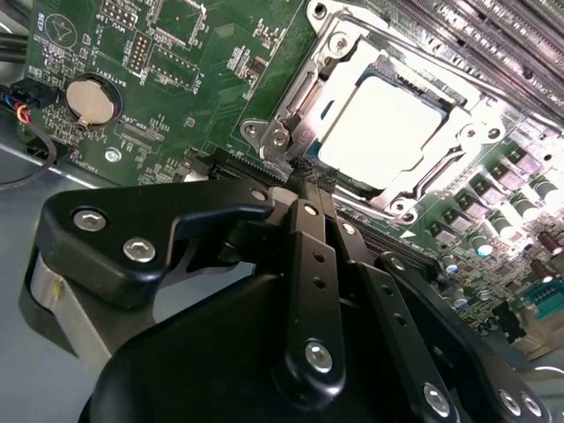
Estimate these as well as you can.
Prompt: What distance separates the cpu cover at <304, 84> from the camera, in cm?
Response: 14.1

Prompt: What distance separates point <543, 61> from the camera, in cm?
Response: 13.5

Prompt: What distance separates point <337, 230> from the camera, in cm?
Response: 12.0

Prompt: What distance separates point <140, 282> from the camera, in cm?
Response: 6.7

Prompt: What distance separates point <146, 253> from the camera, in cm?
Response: 7.2

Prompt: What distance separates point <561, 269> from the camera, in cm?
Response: 19.3

